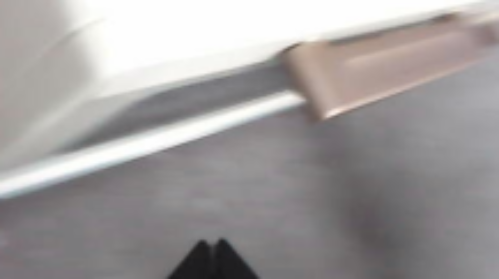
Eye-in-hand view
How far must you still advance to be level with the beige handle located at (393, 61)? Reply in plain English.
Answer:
That'd be 10.7 centimetres.
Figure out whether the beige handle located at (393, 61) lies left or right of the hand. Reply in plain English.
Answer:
Right, judging by the image.
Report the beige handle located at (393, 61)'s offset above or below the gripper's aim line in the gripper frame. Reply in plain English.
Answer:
Estimate: 1.5 centimetres up.
